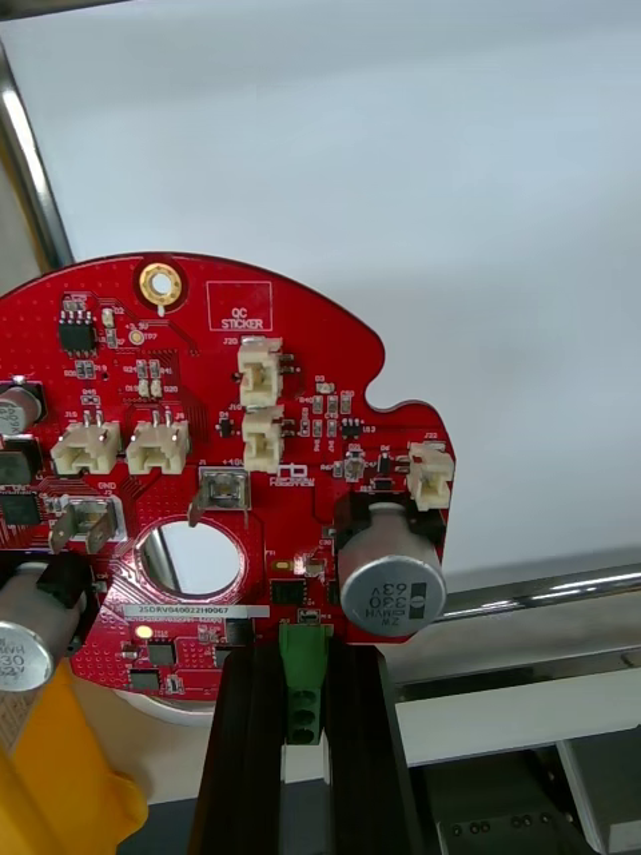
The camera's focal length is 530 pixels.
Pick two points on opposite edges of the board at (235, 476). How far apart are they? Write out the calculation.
True size ~ 6.8 cm
Edge pixels: (34, 476), (407, 476)
Size in pixels = 407 - 34 = 373 px
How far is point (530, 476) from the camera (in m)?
0.194
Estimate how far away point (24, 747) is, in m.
0.185
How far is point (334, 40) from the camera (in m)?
0.138
